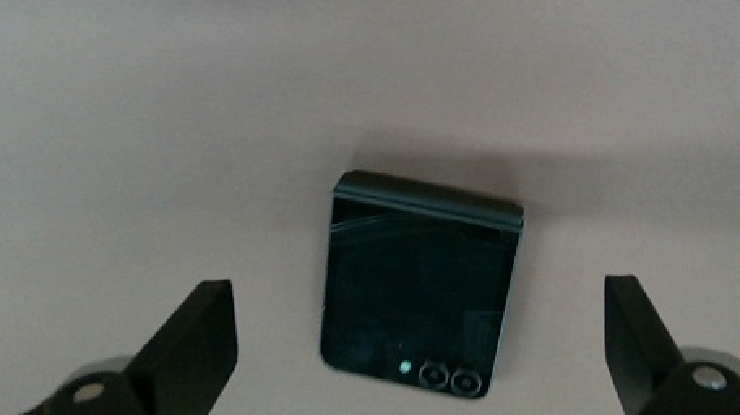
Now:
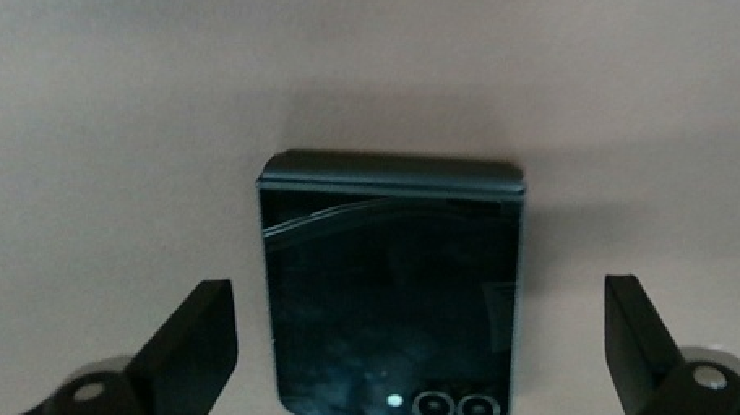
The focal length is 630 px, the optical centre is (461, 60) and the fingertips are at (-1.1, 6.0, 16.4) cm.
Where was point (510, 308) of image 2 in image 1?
[500, 309]
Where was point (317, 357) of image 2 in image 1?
[354, 326]
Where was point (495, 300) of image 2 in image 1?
[490, 302]
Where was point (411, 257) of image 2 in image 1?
[434, 261]
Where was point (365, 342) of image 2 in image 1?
[391, 320]
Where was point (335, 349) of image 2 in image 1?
[368, 321]
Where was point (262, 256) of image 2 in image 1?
[327, 245]
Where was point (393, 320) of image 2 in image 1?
[414, 306]
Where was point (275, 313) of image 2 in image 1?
[328, 288]
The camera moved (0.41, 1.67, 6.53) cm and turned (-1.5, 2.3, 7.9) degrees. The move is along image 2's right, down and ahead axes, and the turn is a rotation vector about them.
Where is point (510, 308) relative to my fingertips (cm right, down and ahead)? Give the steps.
In image 1: (500, 309)
Lens distortion: small
Corrected for the turn = (500, 309) rotated by (1.5, -2.3, -7.9) degrees = (507, 284)
Shift in y = 284 - 308 = -24 px
Pixels from centre = 284 - 60 = 224 px
Depth = (focal length * move down - pixels from centre * move ahead) / shift = (630 * 1.67 - 224 * 6.53) / (-24) = (1052.1 - 1462.72) / (-24) = -410.62 / (-24) = 17.1 cm
Right of the camera = (x - centre x) * depth / focal length = (510 - 461) * 17.1 / 630 = 1.3 cm
Down from the camera = (y - centre y) * depth / focal length = (308 - 60) * 17.1 / 630 = 6.7 cm
From the fingertips = (right, down, depth) - fingertips = (1.3, 6.7, 17.1) - (-1.1, 6.0, 16.4) = (2.4, 0.7, 0.7) cm
Would closing now pinch that exact spot? maybe
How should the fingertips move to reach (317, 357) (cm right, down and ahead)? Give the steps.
In image 1: (354, 326)
Lens distortion: small
Corrected for the turn = (354, 326) rotated by (1.5, -2.3, -7.9) degrees = (366, 322)
Shift in x = 366 - 317 = 49 px
Pixels from centre = 366 - 461 = -95 px
Depth = (focal length * move right - pixels from centre * move ahead) / shift = (630 * 0.41 - (-95) * 6.53) / 49 = (258.3 - (-620.35)) / 49 = 878.65 / 49 = 17.9 cm
Right of the camera = (x - centre x) * depth / focal length = (317 - 461) * 17.9 / 630 = -4.1 cm
Down from the camera = (y - centre y) * depth / focal length = (357 - 60) * 17.9 / 630 = 8.4 cm
From the fingertips = (right, down, depth) - fingertips = (-4.1, 8.4, 17.9) - (-1.1, 6.0, 16.4) = (-3.0, 2.4, 1.5) cm
Would closing now pinch that exact spot? no
